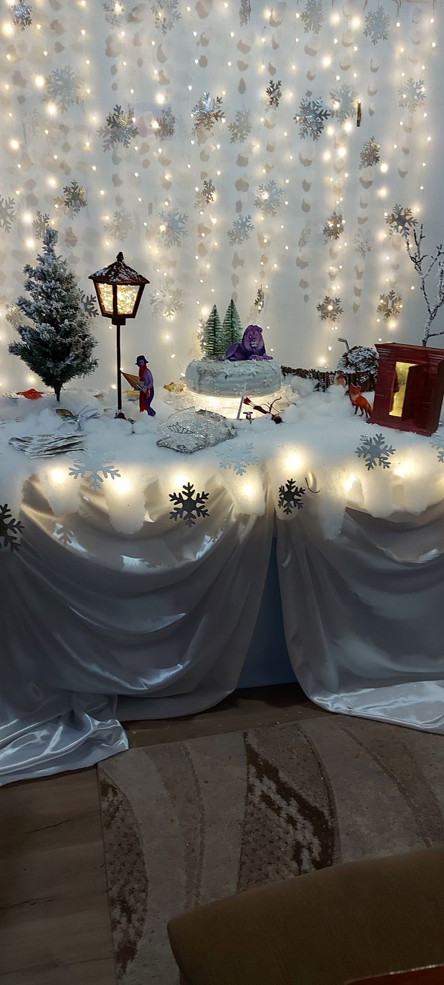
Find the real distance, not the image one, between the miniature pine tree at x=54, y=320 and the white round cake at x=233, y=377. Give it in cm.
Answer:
Roughly 53.1 cm.
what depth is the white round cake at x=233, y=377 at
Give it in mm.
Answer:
It's about 2591 mm away.
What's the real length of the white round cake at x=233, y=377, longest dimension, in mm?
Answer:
It measures roughly 275 mm.
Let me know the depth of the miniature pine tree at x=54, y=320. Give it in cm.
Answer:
Approximately 242.4 cm.
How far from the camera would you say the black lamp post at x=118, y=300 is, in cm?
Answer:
238.6 cm or so.
